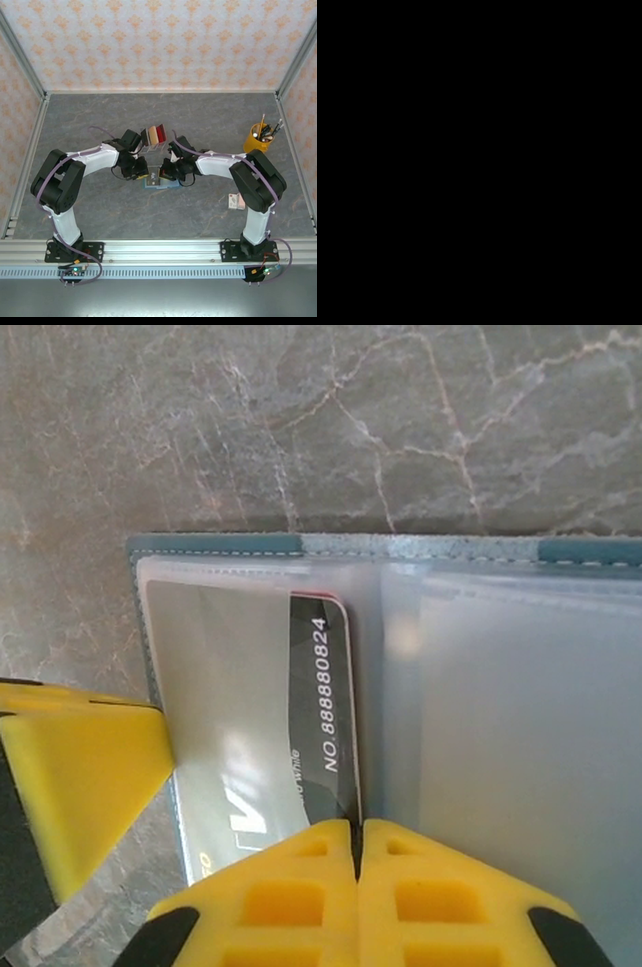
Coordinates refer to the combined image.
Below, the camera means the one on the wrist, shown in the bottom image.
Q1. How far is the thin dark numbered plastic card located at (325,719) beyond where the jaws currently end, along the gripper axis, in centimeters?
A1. 0.6

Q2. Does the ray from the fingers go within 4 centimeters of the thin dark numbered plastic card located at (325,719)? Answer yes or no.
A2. yes

